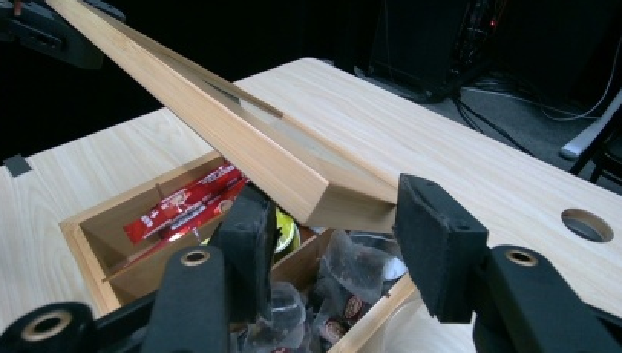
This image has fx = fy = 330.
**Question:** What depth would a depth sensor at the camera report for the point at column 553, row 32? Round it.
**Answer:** About 5 ft.

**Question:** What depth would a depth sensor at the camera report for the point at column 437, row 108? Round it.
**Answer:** About 6 ft.

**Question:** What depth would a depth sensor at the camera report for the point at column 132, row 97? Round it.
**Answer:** About 3 ft.

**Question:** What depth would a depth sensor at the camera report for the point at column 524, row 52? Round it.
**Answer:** About 6 ft.

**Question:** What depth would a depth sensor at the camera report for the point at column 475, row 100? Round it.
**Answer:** About 6 ft.

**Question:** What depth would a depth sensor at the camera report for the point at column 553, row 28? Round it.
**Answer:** About 5 ft.

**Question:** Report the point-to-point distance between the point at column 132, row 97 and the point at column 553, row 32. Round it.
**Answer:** About 6 ft.

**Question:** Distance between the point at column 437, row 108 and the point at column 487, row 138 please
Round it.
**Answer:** About 5 ft.

